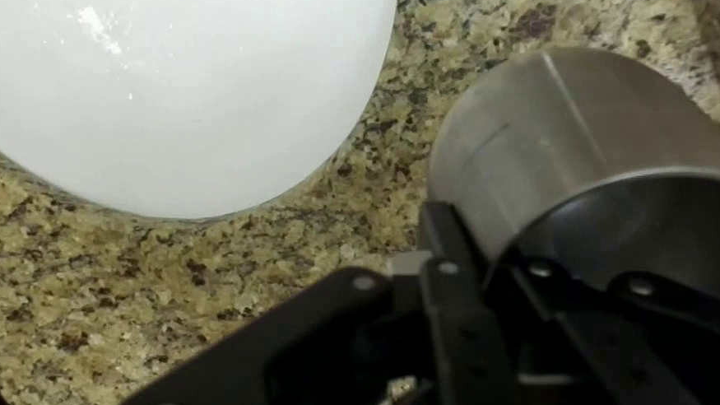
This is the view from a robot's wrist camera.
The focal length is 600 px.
Is the surface at 122,367 more in the foreground than the cup seen at 569,130? Write 1 for yes and 0 for no.
0
Distance, the surface at 162,319 to the cup seen at 569,130?
35.9 cm.
Depth check: which is nearer the camera, the surface at 95,246 or the surface at 452,249?
The surface at 452,249.
Looking at this photo, what's the depth of the surface at 41,304?
43.6 cm.
Estimate depth: the surface at 322,239.
39.8 cm.
What's the length of the vector from the surface at 207,107 to the surface at 41,304?
19.2 cm.
So how far away from us is the surface at 162,319 in this picture?
43.2 cm.
